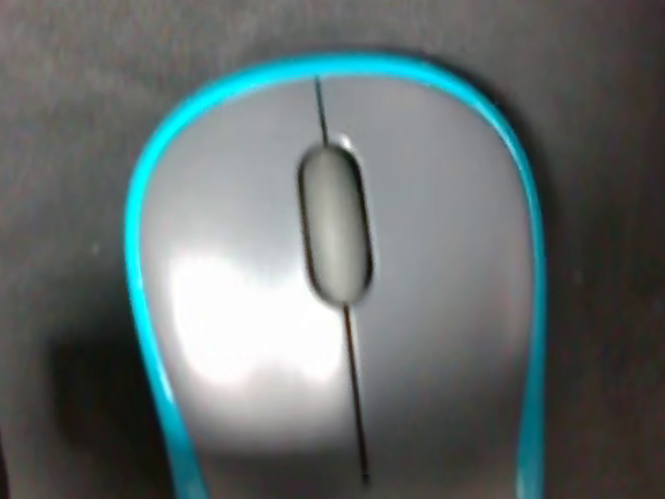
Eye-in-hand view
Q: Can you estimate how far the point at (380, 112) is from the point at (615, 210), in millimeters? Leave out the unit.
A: 52
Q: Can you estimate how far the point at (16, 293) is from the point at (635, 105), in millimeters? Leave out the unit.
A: 111
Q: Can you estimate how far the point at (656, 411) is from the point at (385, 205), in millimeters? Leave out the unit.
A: 78
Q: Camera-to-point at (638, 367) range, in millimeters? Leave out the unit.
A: 158
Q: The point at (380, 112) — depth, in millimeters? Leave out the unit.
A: 121
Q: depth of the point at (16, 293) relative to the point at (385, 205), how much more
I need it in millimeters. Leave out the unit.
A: 24
